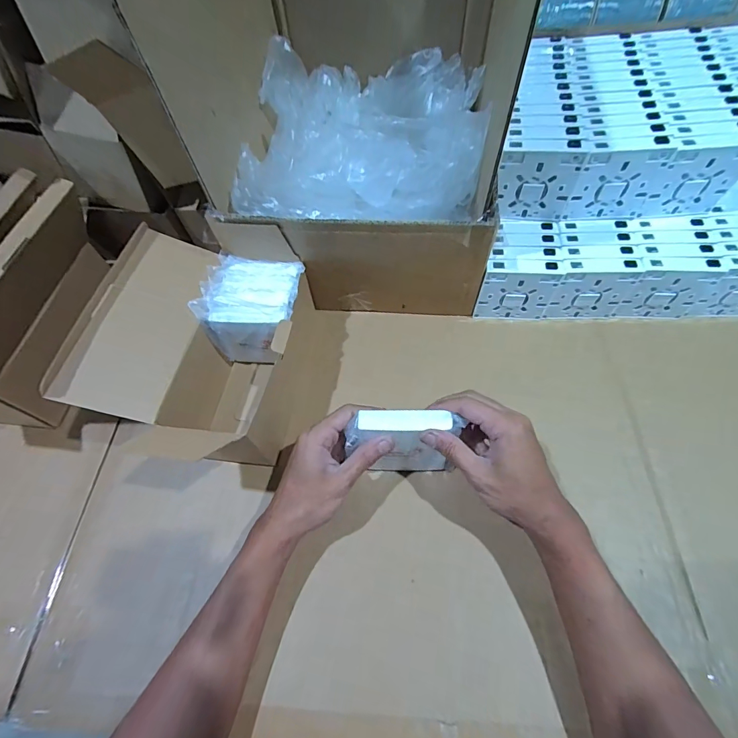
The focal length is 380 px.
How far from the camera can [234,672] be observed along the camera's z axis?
0.977 feet

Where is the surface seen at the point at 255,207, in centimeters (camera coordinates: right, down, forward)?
(-12.3, -17.4, 41.5)

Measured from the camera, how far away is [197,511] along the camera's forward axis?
1.327ft

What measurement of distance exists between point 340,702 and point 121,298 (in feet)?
1.395

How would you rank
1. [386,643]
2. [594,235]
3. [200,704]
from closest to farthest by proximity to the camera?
[200,704], [386,643], [594,235]

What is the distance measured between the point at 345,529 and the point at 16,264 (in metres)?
0.408

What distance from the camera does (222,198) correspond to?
0.416m

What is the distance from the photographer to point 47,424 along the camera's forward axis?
452mm

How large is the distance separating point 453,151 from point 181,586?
0.537 meters

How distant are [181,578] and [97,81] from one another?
478 millimetres

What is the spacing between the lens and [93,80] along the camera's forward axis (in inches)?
13.89

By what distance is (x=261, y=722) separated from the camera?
0.316m

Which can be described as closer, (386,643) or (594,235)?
(386,643)

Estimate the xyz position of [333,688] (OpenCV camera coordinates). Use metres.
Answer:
(-0.031, 0.275, 0.331)

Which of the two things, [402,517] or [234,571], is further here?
[402,517]

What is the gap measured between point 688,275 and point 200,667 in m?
0.600

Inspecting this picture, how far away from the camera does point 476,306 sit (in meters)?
0.495

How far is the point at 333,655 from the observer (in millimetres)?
343

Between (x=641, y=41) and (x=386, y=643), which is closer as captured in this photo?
(x=386, y=643)

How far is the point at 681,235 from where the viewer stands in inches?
17.57

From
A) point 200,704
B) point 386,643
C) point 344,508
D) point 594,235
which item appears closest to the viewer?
point 200,704

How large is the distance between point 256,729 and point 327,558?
136 mm

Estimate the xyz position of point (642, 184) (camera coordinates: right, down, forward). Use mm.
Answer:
(303, -205, 425)
